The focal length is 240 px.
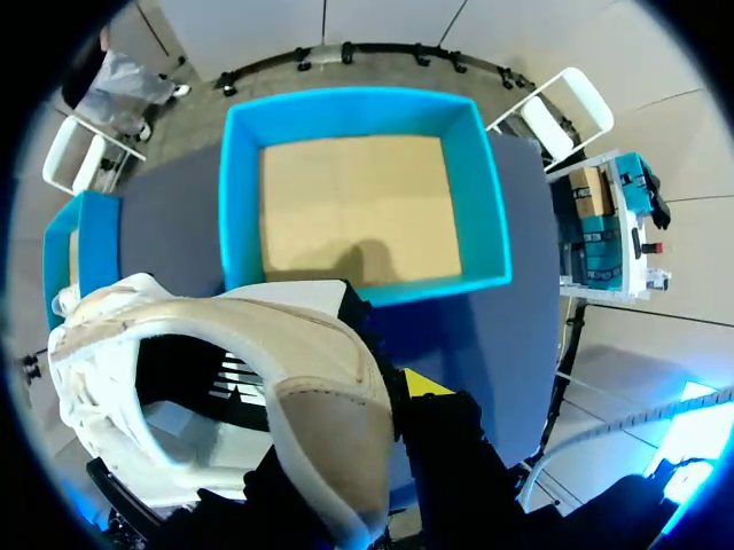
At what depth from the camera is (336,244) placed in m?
0.40

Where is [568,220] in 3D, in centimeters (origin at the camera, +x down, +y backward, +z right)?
(-38.1, -113.3, 114.8)

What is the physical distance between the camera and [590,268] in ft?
3.37

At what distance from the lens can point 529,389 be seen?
51.0 cm

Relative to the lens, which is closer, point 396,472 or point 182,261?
point 182,261

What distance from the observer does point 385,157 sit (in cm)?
40.1

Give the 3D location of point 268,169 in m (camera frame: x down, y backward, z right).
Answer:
(-0.201, -0.361, -0.202)

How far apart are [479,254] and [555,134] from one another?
1.29 meters

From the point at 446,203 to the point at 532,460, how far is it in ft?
8.11

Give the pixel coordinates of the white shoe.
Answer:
[218,378]

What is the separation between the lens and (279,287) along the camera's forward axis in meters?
0.12

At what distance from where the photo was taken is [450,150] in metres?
0.40

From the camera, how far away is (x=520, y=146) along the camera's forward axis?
1.544ft

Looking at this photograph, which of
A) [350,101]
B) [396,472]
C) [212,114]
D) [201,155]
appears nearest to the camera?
[350,101]

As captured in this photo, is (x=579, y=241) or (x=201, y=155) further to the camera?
(x=579, y=241)

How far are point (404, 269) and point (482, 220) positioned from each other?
0.518 feet

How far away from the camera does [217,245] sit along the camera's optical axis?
357mm

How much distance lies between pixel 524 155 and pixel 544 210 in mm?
150
